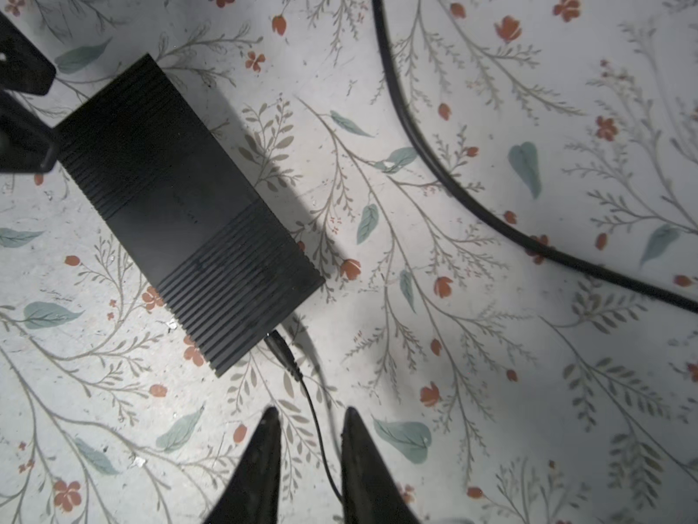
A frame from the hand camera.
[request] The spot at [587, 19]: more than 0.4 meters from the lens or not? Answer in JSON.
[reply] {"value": false}
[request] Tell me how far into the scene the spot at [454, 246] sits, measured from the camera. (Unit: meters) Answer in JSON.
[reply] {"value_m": 0.178}
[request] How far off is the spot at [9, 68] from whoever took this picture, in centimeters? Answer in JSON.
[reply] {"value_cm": 10.6}
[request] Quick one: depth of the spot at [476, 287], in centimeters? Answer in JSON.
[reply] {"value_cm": 17.9}
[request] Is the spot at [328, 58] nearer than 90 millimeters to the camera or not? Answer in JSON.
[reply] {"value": false}
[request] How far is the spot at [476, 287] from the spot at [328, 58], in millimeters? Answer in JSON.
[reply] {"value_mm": 153}
